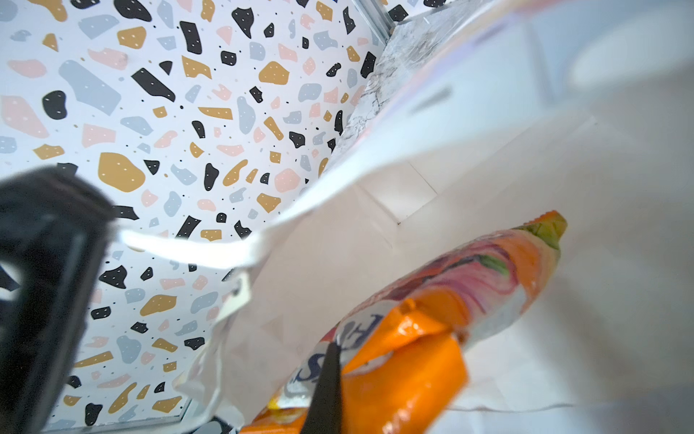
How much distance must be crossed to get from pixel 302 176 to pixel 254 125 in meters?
0.152

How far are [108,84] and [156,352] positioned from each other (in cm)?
48.9

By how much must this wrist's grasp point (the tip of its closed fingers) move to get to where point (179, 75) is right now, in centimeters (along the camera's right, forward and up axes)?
(-27.9, 32.4, 27.7)

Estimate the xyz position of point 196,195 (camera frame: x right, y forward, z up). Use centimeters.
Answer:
(-29.0, 48.5, 3.8)

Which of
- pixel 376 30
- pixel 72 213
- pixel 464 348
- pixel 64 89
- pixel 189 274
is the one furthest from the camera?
pixel 376 30

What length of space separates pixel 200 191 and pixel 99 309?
0.871 feet

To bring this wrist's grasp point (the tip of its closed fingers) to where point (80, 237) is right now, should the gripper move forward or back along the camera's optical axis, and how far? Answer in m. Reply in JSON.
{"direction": "back", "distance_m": 0.043}

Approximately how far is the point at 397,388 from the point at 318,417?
21 mm

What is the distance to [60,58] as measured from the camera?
13.54 inches

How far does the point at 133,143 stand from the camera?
0.411m

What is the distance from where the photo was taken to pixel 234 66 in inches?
17.99

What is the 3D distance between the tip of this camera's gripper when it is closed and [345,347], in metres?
0.013

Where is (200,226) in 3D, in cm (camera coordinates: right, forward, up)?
(-29.4, 50.4, -2.0)

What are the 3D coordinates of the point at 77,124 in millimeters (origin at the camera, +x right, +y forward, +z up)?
(-405, 371, 131)

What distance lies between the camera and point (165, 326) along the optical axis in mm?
516

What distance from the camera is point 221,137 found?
1.573 ft

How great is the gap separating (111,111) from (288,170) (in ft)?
1.021

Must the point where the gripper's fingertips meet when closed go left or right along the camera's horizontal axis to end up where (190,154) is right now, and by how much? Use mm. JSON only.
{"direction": "left", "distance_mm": 286}

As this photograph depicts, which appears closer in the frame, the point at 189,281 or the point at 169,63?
the point at 169,63

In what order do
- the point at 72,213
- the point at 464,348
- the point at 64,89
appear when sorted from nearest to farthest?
the point at 72,213 < the point at 464,348 < the point at 64,89

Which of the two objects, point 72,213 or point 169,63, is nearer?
point 72,213

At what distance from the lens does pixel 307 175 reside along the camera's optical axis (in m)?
0.603

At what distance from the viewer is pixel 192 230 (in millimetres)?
498

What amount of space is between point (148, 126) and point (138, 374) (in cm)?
47.8

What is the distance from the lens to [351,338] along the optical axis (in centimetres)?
8.6

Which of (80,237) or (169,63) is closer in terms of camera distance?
(80,237)

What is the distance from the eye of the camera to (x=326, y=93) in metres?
0.568
